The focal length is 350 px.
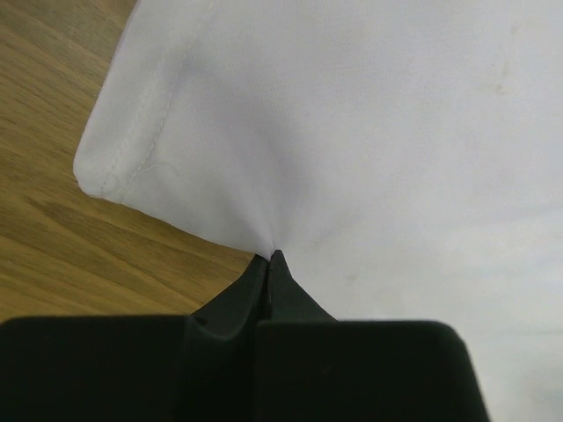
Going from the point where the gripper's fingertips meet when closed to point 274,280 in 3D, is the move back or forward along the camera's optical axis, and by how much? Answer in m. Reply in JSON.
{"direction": "back", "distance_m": 0.044}

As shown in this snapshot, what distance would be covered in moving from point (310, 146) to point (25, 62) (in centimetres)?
10.0

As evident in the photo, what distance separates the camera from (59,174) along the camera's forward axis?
131 mm

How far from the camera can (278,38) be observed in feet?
0.37

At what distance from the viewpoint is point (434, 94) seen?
0.421 ft

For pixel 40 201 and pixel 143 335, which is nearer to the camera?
pixel 143 335

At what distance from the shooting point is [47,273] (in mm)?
155

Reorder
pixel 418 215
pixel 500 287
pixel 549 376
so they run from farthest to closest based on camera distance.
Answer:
pixel 549 376
pixel 500 287
pixel 418 215

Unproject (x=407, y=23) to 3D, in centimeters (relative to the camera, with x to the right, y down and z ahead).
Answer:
(4.2, -6.5, 11.5)

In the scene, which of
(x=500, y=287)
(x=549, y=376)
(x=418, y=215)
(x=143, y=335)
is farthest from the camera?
(x=549, y=376)

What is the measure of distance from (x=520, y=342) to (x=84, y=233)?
10.13 inches

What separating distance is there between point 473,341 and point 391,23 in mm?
191

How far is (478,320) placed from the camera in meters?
0.20

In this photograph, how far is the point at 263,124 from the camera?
0.13m

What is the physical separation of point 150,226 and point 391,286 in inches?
4.78

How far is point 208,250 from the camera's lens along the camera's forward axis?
0.516 feet

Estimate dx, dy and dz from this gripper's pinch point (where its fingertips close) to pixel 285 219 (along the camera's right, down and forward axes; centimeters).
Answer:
(0.7, -1.7, 0.1)

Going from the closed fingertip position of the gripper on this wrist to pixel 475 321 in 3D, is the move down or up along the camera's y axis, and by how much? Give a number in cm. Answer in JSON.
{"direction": "down", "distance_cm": 4.4}

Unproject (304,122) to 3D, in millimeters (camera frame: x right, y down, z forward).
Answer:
(8, -35, 128)

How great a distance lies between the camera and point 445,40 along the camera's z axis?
0.12m

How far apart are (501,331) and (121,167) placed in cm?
22.9

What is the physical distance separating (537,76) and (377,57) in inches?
2.54

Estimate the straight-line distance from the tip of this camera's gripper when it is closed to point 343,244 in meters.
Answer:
0.04

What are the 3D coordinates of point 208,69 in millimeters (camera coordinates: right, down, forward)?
(-25, -49, 116)

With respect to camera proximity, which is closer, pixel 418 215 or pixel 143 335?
pixel 143 335

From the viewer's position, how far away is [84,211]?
14.1cm

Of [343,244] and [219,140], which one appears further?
[343,244]
